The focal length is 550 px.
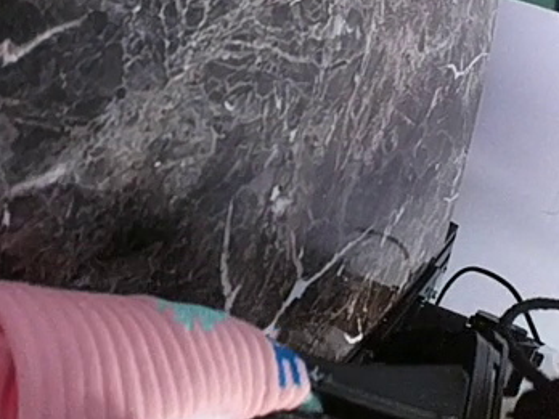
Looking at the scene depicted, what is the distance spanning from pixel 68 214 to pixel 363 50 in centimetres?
17.7

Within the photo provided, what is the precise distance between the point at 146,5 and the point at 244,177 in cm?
8.3

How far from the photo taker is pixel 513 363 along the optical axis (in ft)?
0.614

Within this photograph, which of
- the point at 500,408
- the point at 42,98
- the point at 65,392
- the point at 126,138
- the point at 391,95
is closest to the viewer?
the point at 65,392

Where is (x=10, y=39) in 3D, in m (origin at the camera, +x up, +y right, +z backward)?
(0.034, -0.055, -0.100)

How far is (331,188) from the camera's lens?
278mm

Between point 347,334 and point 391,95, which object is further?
point 347,334

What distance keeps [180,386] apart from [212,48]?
0.098 m

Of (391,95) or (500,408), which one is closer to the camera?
(500,408)

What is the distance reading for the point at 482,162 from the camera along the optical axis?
0.675 metres

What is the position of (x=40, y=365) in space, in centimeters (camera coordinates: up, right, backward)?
(-2.9, -4.2, -9.0)

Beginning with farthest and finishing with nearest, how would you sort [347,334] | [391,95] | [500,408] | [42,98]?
[347,334]
[391,95]
[500,408]
[42,98]

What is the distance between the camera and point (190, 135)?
0.164m

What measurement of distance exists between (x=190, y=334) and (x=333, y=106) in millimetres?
154

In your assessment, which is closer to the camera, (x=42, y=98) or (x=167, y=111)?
(x=42, y=98)

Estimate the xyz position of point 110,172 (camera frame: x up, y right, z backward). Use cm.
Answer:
(0.9, -4.4, -13.9)

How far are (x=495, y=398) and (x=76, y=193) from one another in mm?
152

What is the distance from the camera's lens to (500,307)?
716mm

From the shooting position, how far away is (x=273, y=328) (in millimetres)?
273

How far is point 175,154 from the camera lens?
16.1cm

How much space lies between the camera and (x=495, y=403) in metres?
0.175

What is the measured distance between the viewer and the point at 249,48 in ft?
0.575

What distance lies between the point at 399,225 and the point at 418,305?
15.4cm
